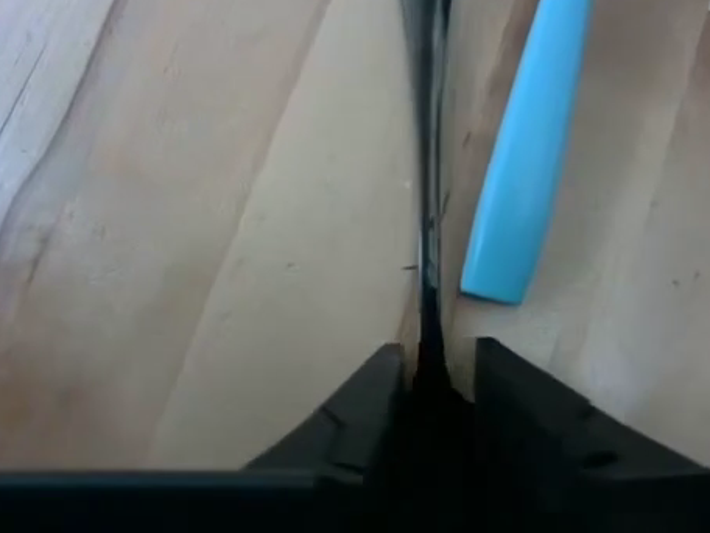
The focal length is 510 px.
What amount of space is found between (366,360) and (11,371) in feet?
0.25

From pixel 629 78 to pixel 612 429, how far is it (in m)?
0.07

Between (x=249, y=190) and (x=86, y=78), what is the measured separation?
0.153ft

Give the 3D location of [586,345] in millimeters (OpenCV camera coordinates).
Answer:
(43, 15, 91)

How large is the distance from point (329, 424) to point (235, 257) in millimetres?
47

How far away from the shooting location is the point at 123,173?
0.11 metres

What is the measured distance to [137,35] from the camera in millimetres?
115

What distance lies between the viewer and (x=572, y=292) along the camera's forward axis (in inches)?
3.59

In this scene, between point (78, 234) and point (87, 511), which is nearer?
point (87, 511)

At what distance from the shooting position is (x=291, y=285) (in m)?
0.10

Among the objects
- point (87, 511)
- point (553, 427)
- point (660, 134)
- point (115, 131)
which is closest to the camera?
point (87, 511)

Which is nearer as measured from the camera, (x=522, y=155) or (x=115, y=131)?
(x=522, y=155)

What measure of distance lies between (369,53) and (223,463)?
0.284 ft

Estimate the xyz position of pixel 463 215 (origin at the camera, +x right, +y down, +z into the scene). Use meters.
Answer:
(0.020, -0.010, 0.094)

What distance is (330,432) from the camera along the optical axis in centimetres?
6.7

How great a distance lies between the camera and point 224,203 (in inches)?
4.19

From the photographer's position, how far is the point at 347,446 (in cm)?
6.4

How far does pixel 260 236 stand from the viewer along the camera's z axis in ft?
0.34

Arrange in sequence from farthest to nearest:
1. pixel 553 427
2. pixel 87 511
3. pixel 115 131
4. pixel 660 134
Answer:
pixel 115 131
pixel 660 134
pixel 553 427
pixel 87 511

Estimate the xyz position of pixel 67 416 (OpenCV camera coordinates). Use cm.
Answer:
(-5.9, 3.1, 10.7)

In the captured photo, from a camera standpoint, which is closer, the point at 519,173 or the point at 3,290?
the point at 519,173

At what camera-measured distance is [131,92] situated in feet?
0.37

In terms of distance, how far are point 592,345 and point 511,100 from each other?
4.7 centimetres
